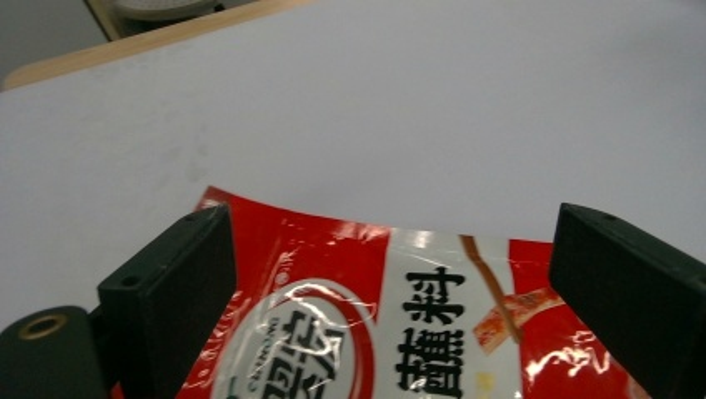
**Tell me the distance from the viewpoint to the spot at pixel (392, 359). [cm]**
15.0

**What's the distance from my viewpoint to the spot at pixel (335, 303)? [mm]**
170

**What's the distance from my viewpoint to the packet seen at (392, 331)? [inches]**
6.2

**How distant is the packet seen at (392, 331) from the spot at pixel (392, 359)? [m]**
0.012

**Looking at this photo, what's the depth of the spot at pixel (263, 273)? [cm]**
17.8

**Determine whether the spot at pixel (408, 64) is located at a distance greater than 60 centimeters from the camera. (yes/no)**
No.

